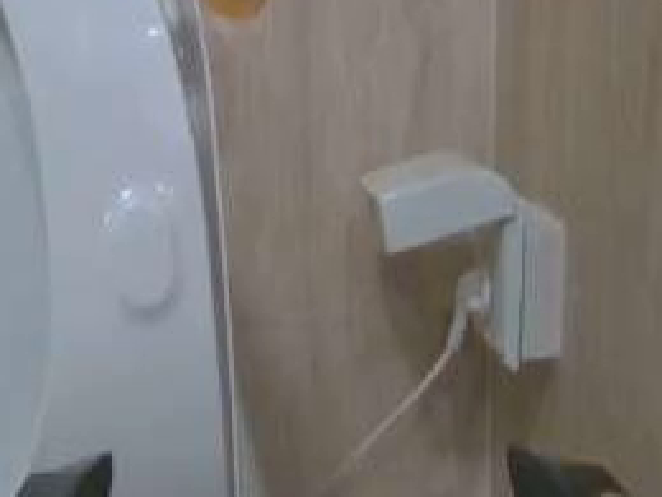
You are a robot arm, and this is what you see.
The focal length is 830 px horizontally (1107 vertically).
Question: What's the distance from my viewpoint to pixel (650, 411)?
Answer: About 58.4 centimeters from the camera.

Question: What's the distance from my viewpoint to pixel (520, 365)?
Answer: About 76.4 centimeters from the camera.

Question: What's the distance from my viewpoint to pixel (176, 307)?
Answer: About 39.6 centimeters from the camera.

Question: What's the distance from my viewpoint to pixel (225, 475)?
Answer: About 40.9 centimeters from the camera.

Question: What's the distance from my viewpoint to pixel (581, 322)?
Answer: About 67.0 centimeters from the camera.

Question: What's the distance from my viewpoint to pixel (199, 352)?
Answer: About 39.9 centimeters from the camera.

